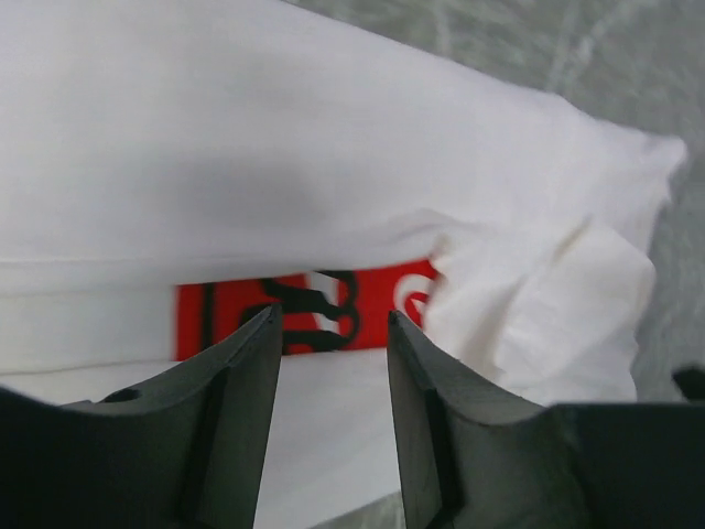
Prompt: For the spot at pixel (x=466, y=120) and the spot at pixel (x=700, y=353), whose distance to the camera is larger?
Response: The spot at pixel (x=700, y=353).

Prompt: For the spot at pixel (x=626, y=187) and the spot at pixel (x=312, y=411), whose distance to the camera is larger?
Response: The spot at pixel (x=626, y=187).

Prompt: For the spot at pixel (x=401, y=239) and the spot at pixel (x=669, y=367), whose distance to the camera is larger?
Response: The spot at pixel (x=669, y=367).

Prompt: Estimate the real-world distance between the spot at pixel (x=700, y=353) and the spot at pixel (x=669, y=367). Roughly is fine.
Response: 9 cm.

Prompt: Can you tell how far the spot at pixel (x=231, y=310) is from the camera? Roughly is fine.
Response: 20 cm.

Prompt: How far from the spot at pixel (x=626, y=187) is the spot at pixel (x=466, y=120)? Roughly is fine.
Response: 21 cm.

